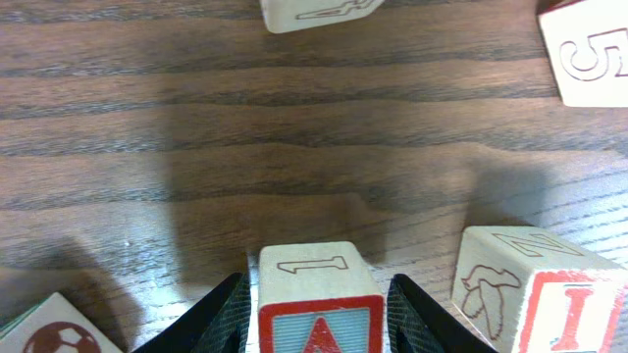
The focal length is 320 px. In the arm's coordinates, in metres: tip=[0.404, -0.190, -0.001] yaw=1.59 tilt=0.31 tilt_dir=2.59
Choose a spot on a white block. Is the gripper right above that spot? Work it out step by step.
White block: pixel (583, 25)
Spot straight below the gripper: (313, 289)
Error right in the picture ~ 0.069 m
Error up in the picture ~ 0.076 m
Picture right, in the arm's axes = (cos(yaw), sin(yaw)) = (cos(1.59), sin(1.59)) = (-0.019, 1.000)
Picture up, in the arm's axes = (-sin(yaw), cos(yaw)) = (-1.000, -0.019)
Move = error right * picture right + error up * picture up = 0.069 * (-0.019, 1.000) + 0.076 * (-1.000, -0.019) = (-0.077, 0.068) m
Goal = tip + move = (0.404, -0.190) + (-0.077, 0.068) = (0.327, -0.122) m
Length of the move = sqrt((-0.077)**2 + 0.068**2) = 0.103 m
Lined up (within 0.02 m)? 0.103 >= 0.02, so no
